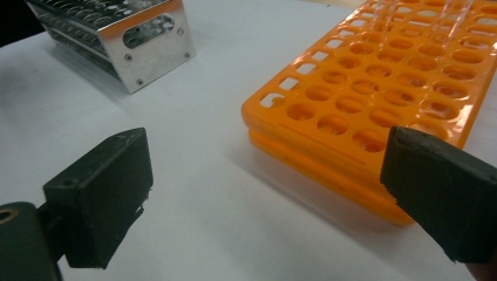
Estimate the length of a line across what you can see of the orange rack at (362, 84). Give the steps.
Physical span ≈ 12.6 cm
Edge pixels: (318, 41), (469, 128)
Apparent span = √((469 − 318)² + (128 − 41)²) = 174 px
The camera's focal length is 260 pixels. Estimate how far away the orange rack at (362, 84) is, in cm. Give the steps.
Depth = focal length × physical span / apparent span = 260 × 12.6 / 174 = 18.8 cm
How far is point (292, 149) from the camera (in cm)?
16.4
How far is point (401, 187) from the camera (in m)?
0.082
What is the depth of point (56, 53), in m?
0.390
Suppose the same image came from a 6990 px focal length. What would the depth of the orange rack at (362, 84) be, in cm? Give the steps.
Depth = focal length × physical span / apparent span = 6990 × 12.6 / 174 = 506.2 cm
